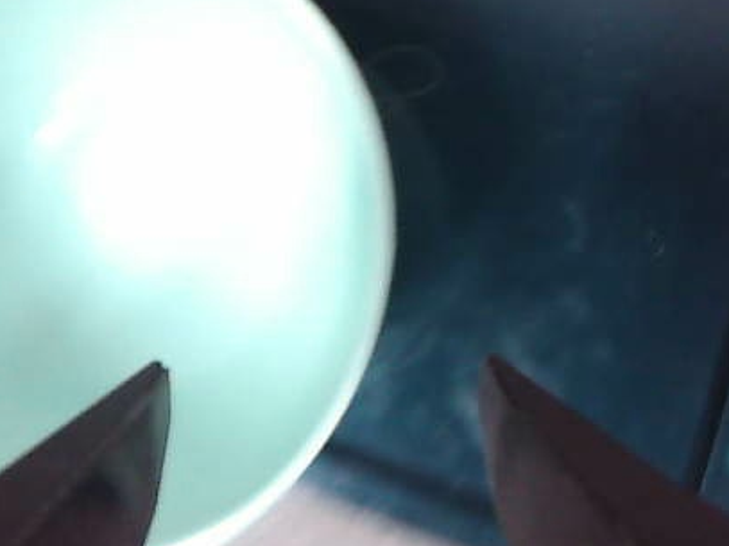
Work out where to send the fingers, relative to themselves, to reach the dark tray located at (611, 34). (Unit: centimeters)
The move is 6.4 centimetres right, 4.0 centimetres up and 7.8 centimetres forward.
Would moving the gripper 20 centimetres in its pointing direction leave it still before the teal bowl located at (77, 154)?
no
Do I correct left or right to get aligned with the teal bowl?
Left, that's it.
